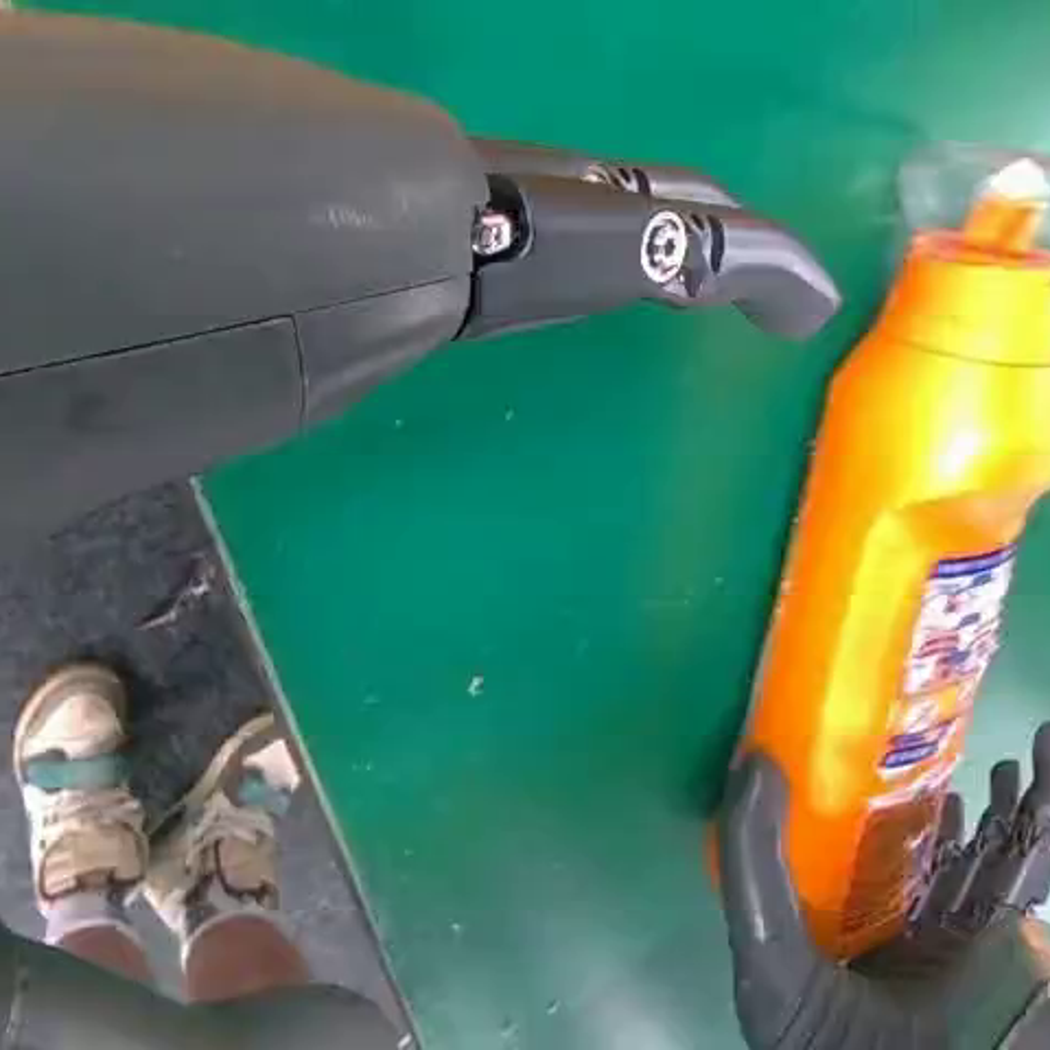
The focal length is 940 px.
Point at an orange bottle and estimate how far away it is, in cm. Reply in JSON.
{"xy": [948, 436], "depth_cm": 27.4}
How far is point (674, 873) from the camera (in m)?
0.395
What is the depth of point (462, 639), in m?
0.276
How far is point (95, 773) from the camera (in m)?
0.977
